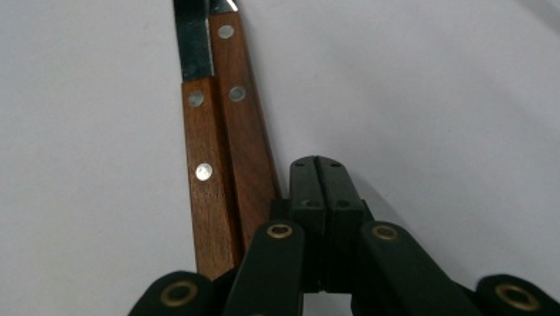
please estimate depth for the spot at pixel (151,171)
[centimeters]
11.5 cm
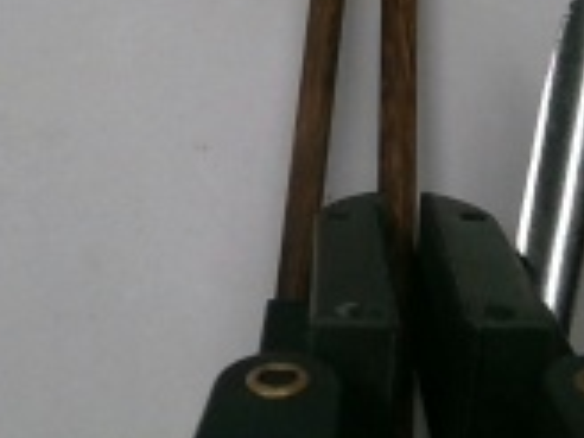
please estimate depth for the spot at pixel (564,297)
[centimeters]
9.9 cm
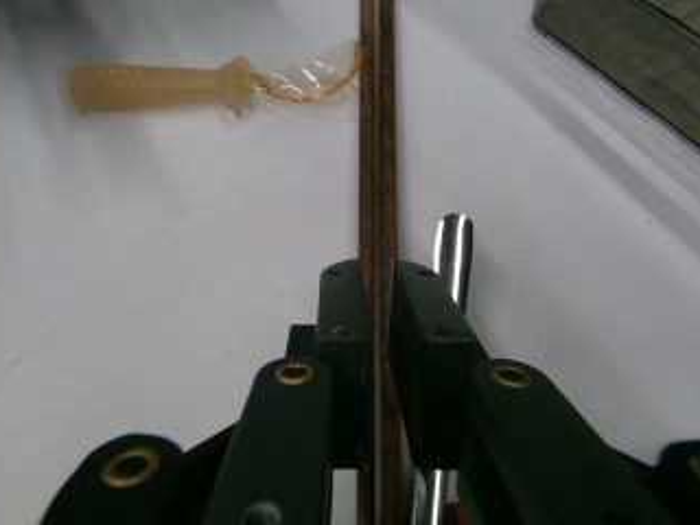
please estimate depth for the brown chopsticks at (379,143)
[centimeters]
17.9 cm
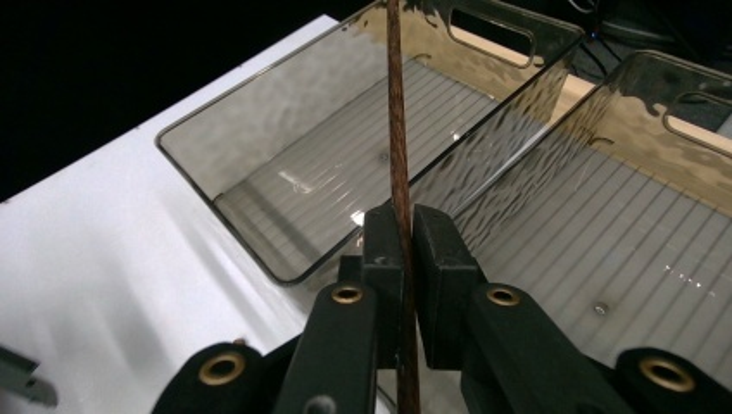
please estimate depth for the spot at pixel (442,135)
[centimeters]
31.2 cm
